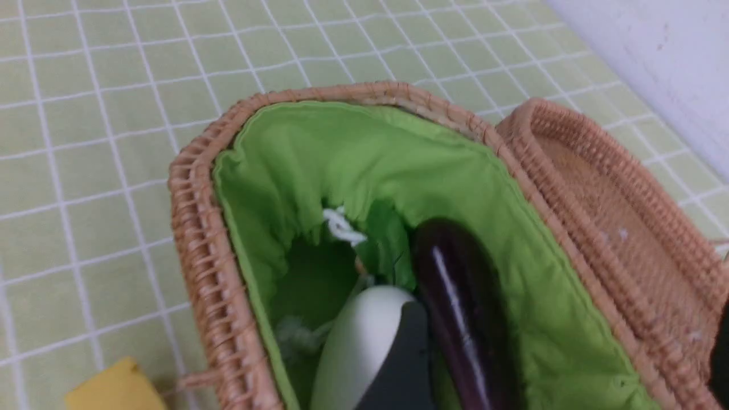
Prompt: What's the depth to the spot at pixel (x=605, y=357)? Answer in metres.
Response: ~0.225 metres.

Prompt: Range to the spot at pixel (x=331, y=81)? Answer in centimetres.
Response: ~46.7 centimetres.

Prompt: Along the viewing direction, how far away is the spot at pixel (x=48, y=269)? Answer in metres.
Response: ~0.321 metres.

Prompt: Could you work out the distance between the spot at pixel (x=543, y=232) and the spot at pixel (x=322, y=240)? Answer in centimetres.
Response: ~14.7 centimetres.

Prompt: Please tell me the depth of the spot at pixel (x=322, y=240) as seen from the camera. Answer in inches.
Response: ~13.4 inches.

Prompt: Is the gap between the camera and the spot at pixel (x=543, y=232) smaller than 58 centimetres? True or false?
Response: True.

